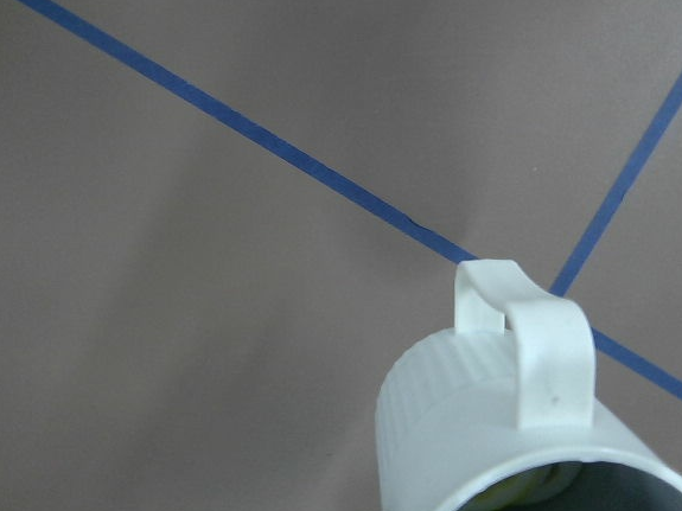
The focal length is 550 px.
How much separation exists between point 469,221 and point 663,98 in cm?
13.5

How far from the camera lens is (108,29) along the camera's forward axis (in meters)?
0.32

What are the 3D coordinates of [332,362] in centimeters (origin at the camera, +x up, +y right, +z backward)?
(-6.6, -0.5, -33.9)

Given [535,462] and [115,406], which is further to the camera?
[115,406]

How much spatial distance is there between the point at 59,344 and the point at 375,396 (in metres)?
0.20

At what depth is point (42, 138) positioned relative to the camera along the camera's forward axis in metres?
0.33

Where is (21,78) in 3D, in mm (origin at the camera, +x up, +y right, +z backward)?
(104, -187, -328)

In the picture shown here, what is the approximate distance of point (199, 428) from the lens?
0.34 meters

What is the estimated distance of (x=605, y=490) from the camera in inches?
6.65

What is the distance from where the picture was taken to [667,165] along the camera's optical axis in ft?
1.06

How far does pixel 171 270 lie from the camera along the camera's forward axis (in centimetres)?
33.6

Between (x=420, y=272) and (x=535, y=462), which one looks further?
(x=420, y=272)

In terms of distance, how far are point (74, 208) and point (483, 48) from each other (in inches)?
10.24

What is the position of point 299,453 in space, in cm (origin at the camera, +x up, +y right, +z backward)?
(-12.4, -2.6, -34.5)

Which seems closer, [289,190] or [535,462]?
[535,462]

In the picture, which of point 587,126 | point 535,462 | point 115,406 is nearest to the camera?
point 535,462

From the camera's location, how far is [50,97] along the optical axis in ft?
1.08

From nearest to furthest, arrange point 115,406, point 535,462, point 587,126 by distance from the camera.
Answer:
point 535,462 → point 587,126 → point 115,406

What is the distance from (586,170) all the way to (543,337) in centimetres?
22.3

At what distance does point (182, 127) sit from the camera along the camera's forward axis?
1.077ft

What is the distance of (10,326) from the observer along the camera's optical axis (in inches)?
13.44

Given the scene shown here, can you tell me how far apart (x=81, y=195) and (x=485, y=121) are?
0.24 meters

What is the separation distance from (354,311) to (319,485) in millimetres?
113
